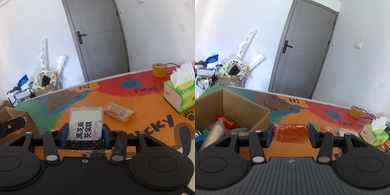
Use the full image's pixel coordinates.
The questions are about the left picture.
Give me the width of the beige cracker pack at <119, 113>, please.

4.1 cm.

At what distance from the camera does the grey door at <101, 41> appear?

168.7 cm.

Identify whichever of the yellow tape roll at <158, 69> and the colourful table at <149, 105> lies farther from the camera.

The yellow tape roll.

